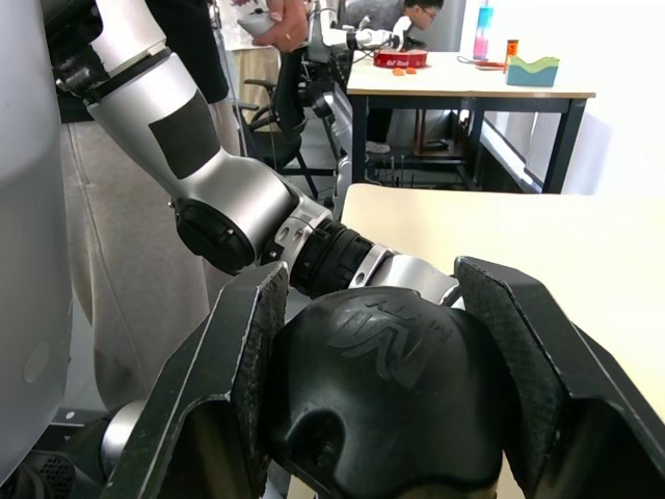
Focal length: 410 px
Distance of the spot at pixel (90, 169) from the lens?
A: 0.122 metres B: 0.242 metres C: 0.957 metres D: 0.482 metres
D: 0.482 metres

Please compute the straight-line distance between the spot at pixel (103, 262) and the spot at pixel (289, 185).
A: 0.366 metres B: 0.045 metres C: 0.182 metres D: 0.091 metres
A: 0.366 metres

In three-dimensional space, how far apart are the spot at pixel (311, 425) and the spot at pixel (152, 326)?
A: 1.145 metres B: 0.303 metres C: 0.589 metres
C: 0.589 metres

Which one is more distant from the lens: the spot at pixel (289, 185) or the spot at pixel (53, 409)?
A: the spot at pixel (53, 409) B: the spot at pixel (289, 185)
B: the spot at pixel (289, 185)

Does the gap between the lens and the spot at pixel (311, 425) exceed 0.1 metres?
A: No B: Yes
A: No

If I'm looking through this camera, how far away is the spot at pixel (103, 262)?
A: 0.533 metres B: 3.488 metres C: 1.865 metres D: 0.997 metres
A: 0.533 metres

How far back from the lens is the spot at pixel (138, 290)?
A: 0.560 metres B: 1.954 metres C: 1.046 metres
A: 0.560 metres

